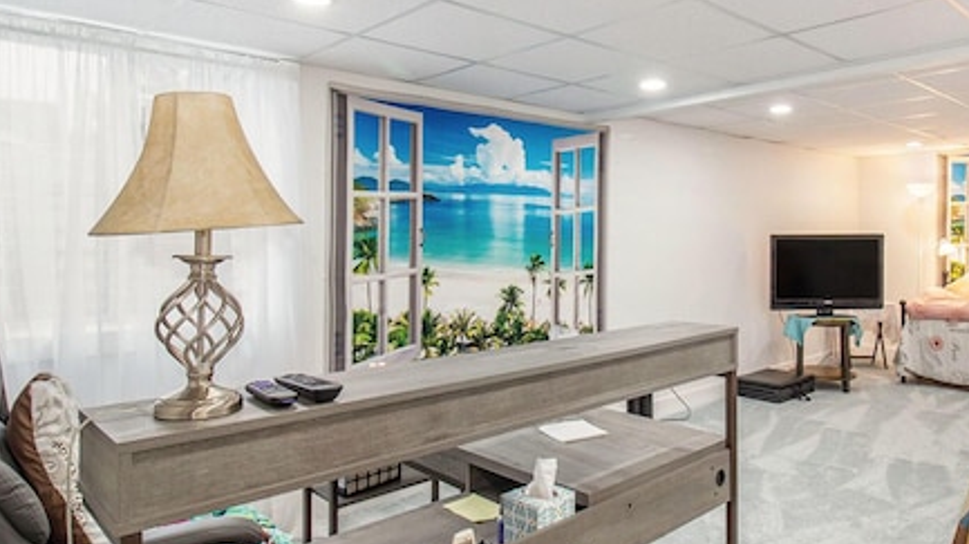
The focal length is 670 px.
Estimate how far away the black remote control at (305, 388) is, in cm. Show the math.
Edge pixels: (275, 381), (341, 393)
Actual size across the line of sight ≈ 12.4 cm
Size in pixels = √((341 - 275)² + (393 - 381)²) = 67 px
Depth = focal length × actual size / size in pixels = 670 × 12.4 / 67 = 124.0 cm
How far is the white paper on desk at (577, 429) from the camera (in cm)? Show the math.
Edge pixels: (538, 429), (607, 433)
Actual size across the line of sight ≈ 23.4 cm
Size in pixels = √((607 - 538)² + (433 - 429)²) = 69 px
Depth = focal length × actual size / size in pixels = 670 × 23.4 / 69 = 227.2 cm
